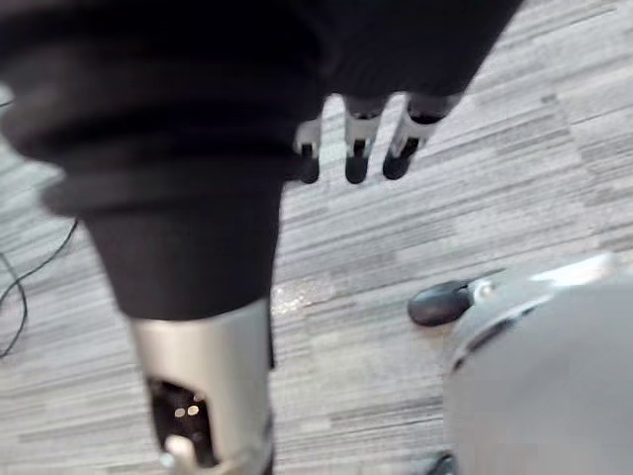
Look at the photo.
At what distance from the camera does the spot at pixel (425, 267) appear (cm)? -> 53.1 cm
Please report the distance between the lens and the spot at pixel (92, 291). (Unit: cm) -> 72.7 cm
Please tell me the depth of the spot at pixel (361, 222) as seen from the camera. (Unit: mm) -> 572 mm
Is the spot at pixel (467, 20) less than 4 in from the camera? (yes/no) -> yes
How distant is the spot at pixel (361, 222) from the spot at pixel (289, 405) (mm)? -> 375 mm
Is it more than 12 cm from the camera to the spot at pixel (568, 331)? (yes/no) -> yes
